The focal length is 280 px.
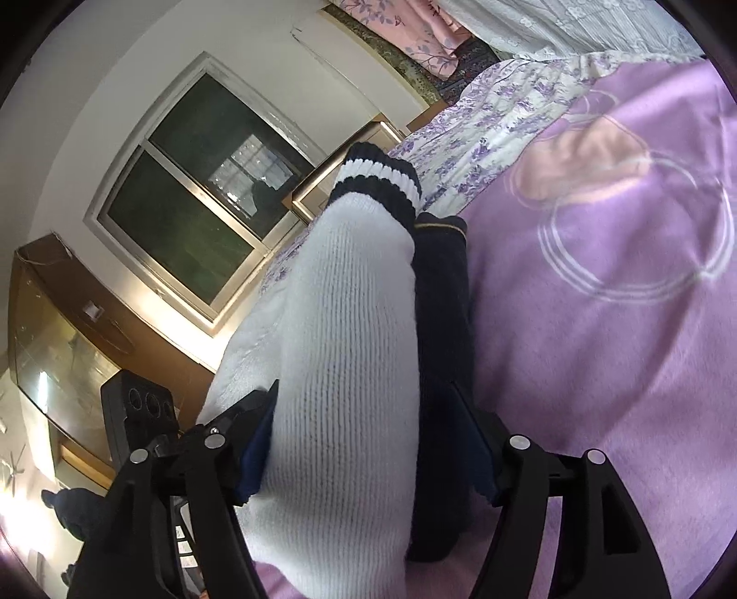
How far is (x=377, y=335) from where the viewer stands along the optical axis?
0.330 feet

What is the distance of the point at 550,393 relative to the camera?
0.344 feet

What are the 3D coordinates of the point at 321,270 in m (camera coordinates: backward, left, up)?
(-0.113, 0.020, 0.018)

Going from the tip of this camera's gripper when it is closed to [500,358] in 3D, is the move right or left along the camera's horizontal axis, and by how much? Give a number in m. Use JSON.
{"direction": "right", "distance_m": 0.068}

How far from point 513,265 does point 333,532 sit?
7.04 inches

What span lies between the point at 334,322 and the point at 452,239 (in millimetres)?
128

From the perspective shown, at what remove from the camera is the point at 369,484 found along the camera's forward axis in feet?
0.254

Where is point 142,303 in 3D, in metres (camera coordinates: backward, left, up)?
(-1.250, 1.328, 0.056)

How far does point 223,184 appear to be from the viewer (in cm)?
125.2

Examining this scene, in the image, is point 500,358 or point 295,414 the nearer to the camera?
point 295,414

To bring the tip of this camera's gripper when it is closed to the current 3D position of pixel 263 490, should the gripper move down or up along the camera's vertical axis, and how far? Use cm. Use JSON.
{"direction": "down", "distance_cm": 2.2}

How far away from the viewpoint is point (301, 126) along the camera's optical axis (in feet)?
3.745

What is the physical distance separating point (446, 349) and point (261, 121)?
1566 millimetres

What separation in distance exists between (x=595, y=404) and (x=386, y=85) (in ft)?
5.022

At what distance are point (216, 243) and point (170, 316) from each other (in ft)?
1.655

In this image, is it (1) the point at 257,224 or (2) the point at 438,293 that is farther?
(1) the point at 257,224

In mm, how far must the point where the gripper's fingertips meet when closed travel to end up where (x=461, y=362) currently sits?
44

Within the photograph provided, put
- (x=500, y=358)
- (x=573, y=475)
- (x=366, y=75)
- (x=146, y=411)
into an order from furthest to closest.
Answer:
(x=366, y=75) > (x=146, y=411) > (x=500, y=358) > (x=573, y=475)

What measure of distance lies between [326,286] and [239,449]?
0.221 feet

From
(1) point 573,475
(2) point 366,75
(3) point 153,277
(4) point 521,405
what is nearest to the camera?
(1) point 573,475

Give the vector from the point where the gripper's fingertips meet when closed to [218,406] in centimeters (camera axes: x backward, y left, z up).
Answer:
(-2.6, 9.8, -2.3)

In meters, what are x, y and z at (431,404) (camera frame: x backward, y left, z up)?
(-0.110, -0.025, -0.037)

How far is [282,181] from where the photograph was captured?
133.2cm

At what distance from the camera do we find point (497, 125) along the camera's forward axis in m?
0.345

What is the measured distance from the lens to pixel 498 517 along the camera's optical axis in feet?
0.284

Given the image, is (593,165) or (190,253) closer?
(593,165)

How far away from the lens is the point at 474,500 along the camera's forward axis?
0.321ft
